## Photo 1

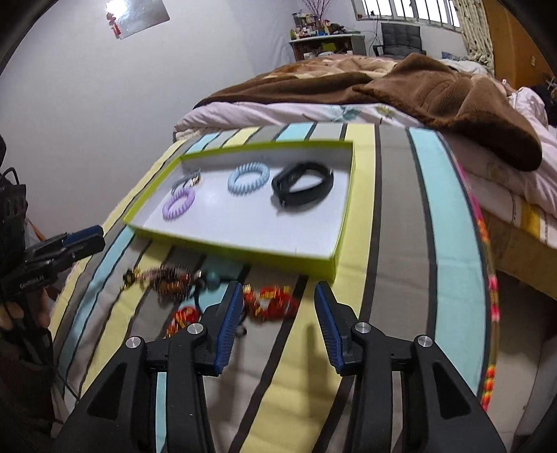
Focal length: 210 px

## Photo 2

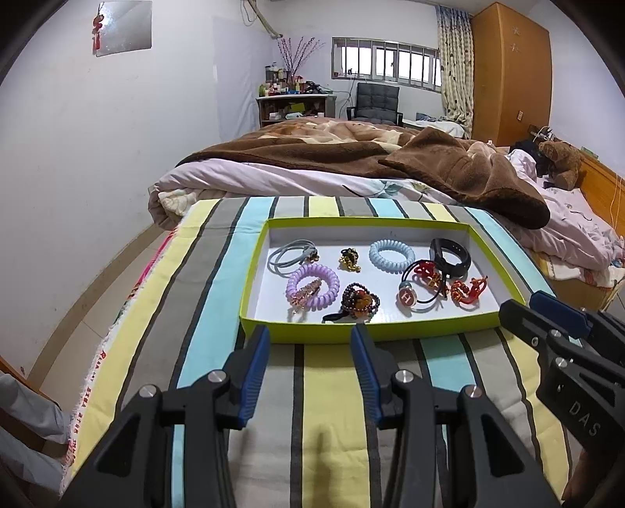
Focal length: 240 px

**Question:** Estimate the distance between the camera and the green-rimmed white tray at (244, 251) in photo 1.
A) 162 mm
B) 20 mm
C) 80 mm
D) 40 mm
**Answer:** A)

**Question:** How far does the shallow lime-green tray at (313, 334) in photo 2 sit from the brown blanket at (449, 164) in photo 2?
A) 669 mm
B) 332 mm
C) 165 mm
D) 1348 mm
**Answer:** A)

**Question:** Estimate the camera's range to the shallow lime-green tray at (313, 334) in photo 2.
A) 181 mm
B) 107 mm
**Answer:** A)

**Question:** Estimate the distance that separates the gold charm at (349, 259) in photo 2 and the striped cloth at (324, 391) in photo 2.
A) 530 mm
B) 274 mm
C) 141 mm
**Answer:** C)

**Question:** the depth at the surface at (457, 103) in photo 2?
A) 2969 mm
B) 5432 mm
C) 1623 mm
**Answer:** C)

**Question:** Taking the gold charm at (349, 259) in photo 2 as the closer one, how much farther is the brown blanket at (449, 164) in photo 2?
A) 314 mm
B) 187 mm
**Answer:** A)

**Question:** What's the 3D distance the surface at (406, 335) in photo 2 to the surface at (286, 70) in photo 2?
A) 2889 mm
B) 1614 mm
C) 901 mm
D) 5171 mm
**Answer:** A)

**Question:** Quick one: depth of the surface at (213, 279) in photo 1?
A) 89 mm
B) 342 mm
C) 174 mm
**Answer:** C)

